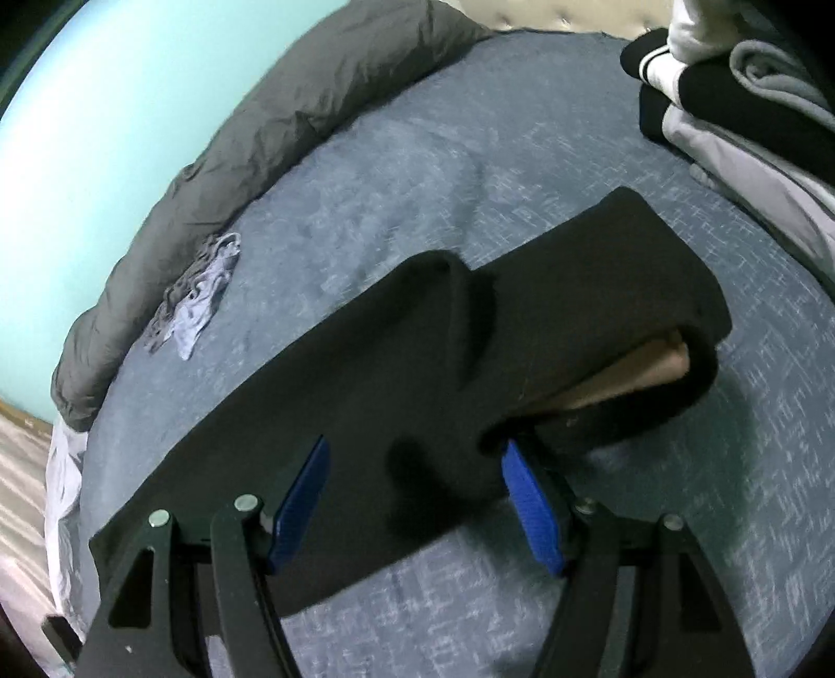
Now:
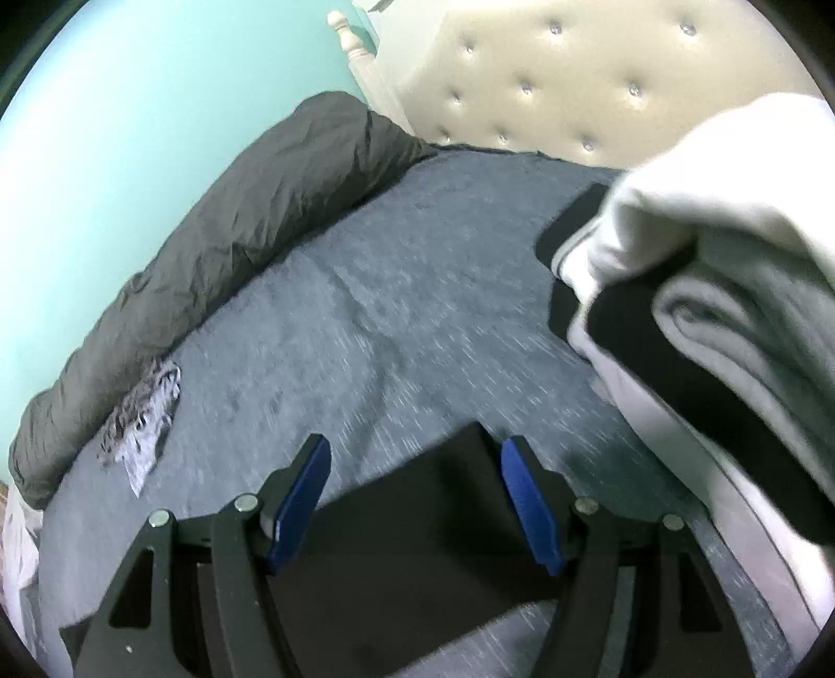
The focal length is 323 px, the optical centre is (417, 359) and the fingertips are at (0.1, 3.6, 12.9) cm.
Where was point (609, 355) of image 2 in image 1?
[704, 126]
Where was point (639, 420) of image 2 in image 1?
[742, 178]
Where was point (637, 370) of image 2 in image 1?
[732, 126]
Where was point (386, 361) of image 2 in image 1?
[482, 160]
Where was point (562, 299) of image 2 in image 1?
[651, 101]
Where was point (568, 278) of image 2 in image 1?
[655, 79]
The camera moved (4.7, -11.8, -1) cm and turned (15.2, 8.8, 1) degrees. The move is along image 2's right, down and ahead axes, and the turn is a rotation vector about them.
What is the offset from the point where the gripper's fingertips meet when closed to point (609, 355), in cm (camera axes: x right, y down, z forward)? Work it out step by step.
Match in image 1: (704, 126)
Lens distortion: too large to triangulate
Estimated depth ≈ 17.6 cm
Right of the camera ≈ 12.1 cm
Down from the camera ≈ -0.2 cm
From the fingertips = (right, down, depth) - fingertips = (12.1, -0.2, 17.6) - (0.1, 3.6, 12.9) = (12.0, -3.8, 4.7) cm
Would closing now pinch that exact spot? no
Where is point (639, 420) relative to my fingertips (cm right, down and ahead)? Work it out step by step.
Match in image 1: (742, 178)
Lens distortion: too large to triangulate
Estimated depth ≈ 15.9 cm
Right of the camera ≈ 13.5 cm
Down from the camera ≈ 3.7 cm
From the fingertips = (right, down, depth) - fingertips = (13.5, 3.7, 15.9) - (0.1, 3.6, 12.9) = (13.4, 0.1, 3.0) cm
Would closing now pinch that exact spot? no
